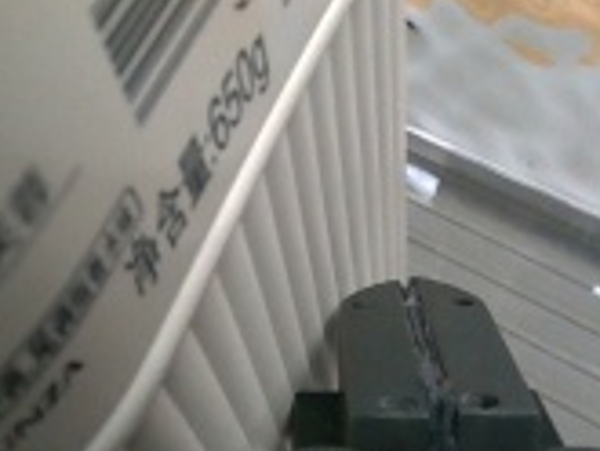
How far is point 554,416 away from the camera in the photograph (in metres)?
0.17

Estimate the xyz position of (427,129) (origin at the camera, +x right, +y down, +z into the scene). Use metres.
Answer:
(0.034, -0.025, 0.210)

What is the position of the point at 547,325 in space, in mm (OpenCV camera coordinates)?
(57, 23, 179)

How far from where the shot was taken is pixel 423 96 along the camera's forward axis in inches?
7.98

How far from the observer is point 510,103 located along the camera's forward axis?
7.31 inches

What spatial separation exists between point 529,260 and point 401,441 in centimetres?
12.0

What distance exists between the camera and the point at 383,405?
0.266ft

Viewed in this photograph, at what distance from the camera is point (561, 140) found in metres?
0.18

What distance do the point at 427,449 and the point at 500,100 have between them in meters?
0.12

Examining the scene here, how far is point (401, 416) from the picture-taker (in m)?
0.08

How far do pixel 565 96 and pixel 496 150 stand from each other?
0.03 m

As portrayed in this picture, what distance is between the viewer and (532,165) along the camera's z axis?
0.20 metres

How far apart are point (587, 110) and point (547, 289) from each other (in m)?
0.04

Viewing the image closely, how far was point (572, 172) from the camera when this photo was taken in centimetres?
19.0

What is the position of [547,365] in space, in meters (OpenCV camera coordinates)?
(0.056, 0.031, 0.173)

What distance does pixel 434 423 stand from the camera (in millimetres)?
80
